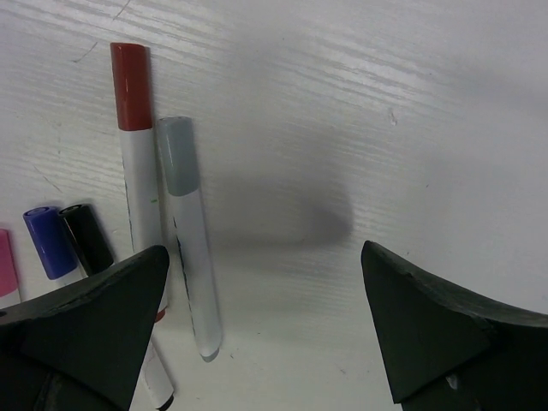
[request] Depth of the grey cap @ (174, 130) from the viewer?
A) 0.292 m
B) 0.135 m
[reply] B
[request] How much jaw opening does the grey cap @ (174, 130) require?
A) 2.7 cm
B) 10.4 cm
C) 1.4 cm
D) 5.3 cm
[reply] C
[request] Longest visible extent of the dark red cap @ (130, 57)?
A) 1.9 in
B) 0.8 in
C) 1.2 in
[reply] C
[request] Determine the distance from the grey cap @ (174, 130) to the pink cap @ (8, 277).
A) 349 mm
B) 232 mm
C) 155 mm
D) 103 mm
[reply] D
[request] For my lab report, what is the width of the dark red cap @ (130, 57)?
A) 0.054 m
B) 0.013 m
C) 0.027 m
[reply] B
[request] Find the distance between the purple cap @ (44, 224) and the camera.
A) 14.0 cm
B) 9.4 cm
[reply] A
